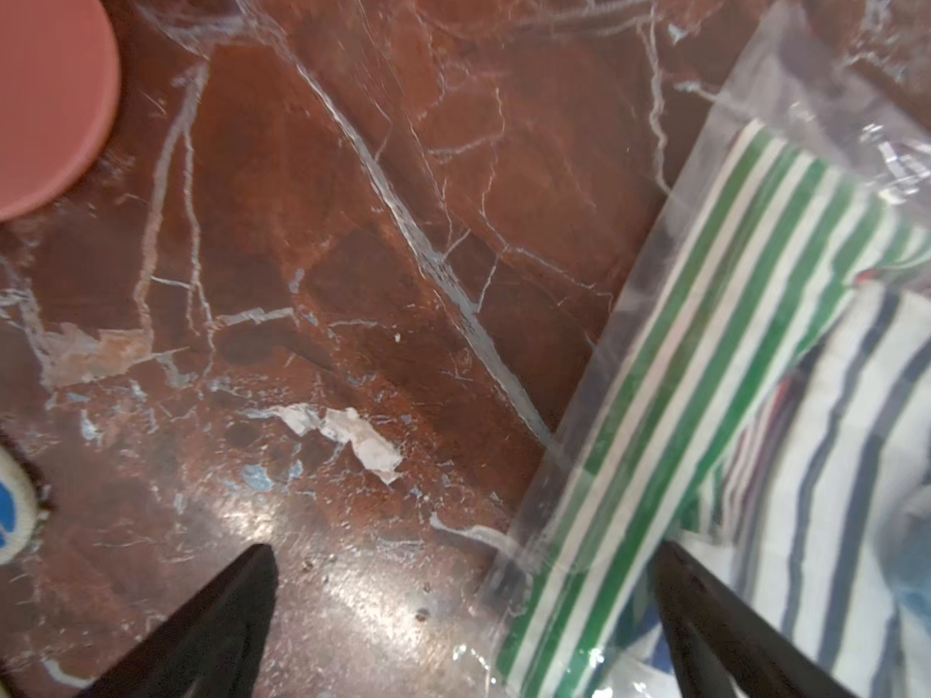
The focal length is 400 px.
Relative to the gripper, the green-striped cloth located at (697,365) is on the right.
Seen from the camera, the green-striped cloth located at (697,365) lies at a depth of 146 mm.
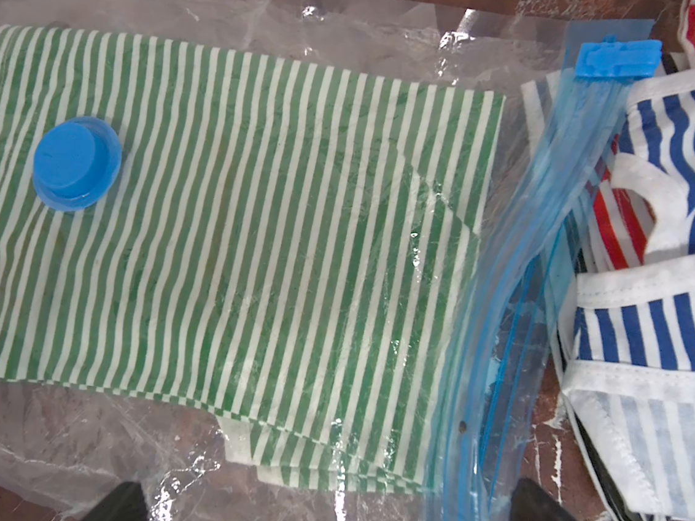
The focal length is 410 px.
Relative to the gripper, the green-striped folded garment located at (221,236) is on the left.
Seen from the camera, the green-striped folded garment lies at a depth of 229 mm.
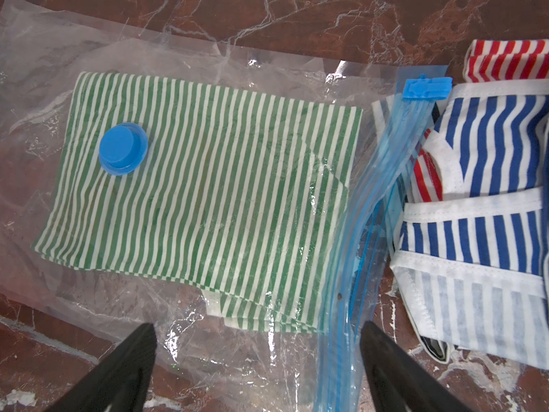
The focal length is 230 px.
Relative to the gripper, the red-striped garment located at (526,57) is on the right.
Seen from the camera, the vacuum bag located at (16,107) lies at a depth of 267 mm.
